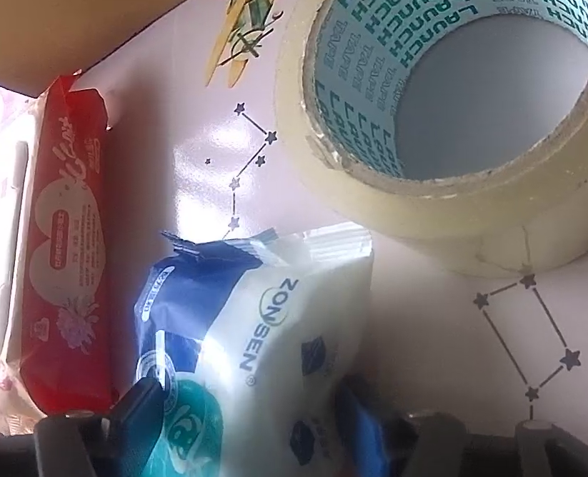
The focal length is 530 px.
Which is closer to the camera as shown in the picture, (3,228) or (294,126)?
(294,126)

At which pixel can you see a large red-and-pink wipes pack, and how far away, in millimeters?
[53,257], 229 millimeters

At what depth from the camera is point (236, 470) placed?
110 millimetres

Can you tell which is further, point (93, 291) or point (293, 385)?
point (93, 291)

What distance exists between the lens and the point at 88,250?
0.797ft

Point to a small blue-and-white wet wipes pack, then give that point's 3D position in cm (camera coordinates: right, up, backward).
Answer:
(260, 344), at (-0.7, -2.4, -11.7)

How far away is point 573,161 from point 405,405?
0.305 feet

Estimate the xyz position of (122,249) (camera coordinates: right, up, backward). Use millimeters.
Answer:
(-86, -5, -259)

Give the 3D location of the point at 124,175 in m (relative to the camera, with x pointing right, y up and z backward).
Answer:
(-0.089, 0.034, -0.273)

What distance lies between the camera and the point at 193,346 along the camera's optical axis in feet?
0.422

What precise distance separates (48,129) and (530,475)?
0.839 ft

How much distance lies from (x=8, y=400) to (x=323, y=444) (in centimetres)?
17.0

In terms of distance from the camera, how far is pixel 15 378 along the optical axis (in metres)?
0.206

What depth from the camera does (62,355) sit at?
0.724 feet

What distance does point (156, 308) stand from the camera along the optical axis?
0.470ft

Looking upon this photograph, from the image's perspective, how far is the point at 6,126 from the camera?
0.896 ft

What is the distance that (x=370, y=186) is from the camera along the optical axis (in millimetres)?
114

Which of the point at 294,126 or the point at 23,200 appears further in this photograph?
the point at 23,200

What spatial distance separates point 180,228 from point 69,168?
67mm

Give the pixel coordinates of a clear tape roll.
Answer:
(467, 79)
